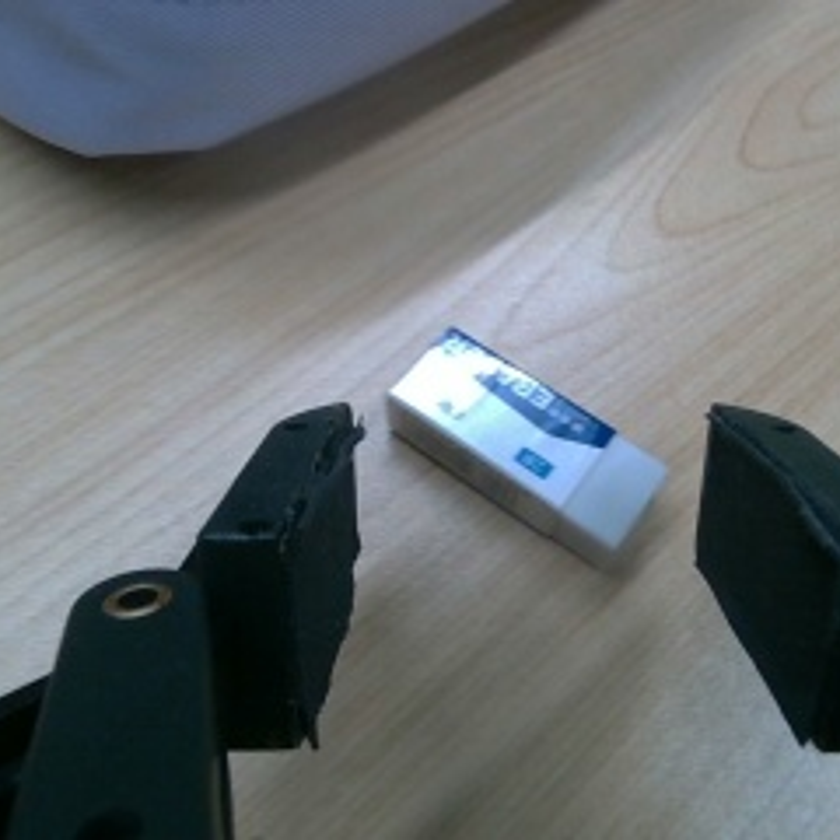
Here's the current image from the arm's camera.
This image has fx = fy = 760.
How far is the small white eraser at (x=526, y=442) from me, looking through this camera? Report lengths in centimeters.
12 cm.

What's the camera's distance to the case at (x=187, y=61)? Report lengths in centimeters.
12 cm.

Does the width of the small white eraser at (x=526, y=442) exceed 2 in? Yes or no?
No.

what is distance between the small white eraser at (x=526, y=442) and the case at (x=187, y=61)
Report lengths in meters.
0.08 m.

